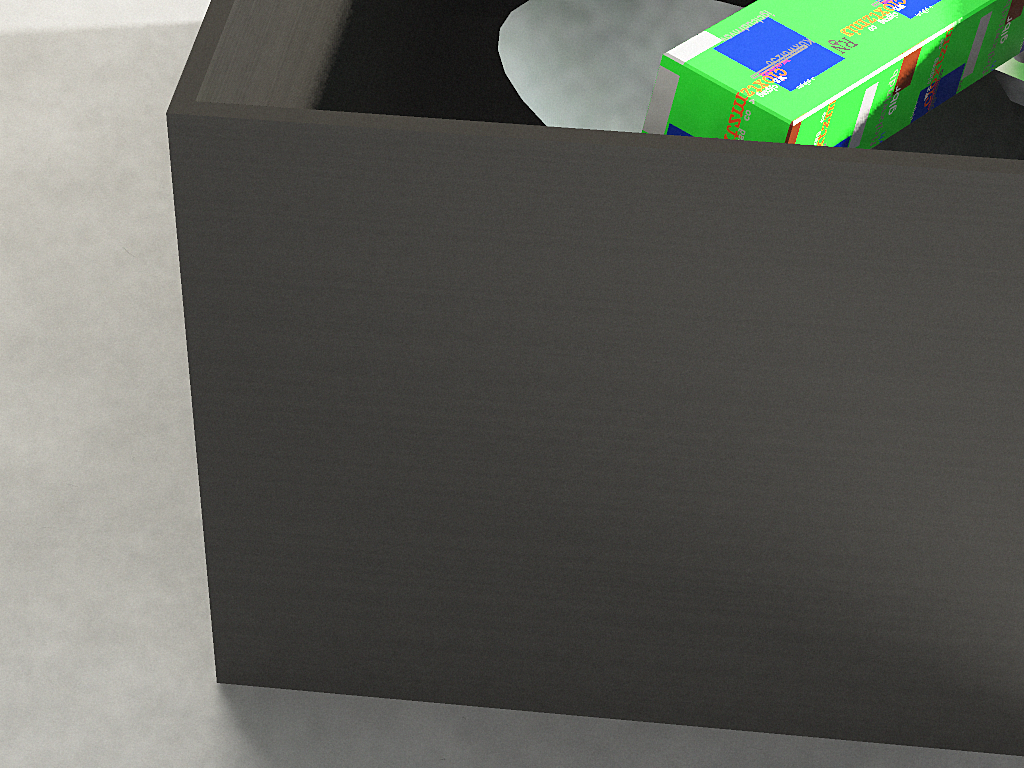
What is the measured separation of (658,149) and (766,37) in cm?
8.1

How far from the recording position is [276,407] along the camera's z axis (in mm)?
1249

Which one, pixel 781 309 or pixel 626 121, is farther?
pixel 626 121

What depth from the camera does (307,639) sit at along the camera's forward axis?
130.5cm

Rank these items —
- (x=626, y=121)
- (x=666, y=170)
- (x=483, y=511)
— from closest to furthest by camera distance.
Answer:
1. (x=666, y=170)
2. (x=483, y=511)
3. (x=626, y=121)

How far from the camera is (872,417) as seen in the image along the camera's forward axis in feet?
3.986

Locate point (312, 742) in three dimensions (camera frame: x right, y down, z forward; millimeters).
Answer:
(-63, 113, 1300)

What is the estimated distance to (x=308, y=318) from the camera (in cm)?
122.6

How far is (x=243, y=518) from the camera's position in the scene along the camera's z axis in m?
1.278

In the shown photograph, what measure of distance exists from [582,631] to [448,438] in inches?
3.27

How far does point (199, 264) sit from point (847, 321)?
0.629 feet

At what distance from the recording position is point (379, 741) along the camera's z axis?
129.9 centimetres

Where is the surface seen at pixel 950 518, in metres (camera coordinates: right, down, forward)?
(0.131, 0.040, 1.234)

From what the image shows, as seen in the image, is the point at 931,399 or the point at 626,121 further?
the point at 626,121

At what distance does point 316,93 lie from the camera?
4.505 ft

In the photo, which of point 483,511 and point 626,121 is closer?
point 483,511

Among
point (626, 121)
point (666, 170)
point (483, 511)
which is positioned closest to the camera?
point (666, 170)

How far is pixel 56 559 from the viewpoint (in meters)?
1.373

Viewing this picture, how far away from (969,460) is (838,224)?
0.092 m

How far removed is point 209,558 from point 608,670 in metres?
0.130

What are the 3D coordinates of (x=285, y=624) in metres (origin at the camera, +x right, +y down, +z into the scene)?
(-0.071, 0.076, 1.303)

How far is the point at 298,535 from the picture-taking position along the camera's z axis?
127.9 centimetres
